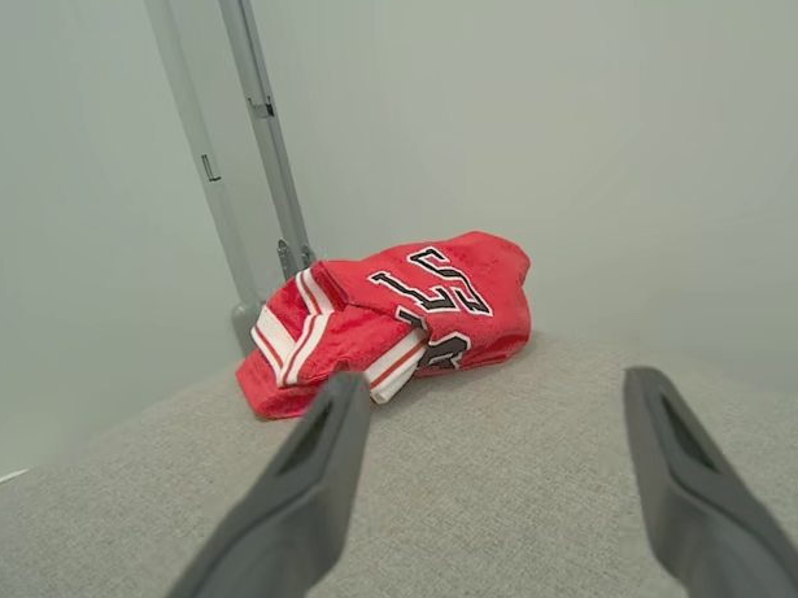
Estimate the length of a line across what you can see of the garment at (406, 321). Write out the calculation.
True size ≈ 19.7 cm
Edge pixels: (255, 350), (525, 299)
Size in pixels = √((525 - 255)² + (350 - 299)²) = 275 px
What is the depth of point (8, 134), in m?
0.70
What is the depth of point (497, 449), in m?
0.35
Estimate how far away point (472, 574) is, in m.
0.27
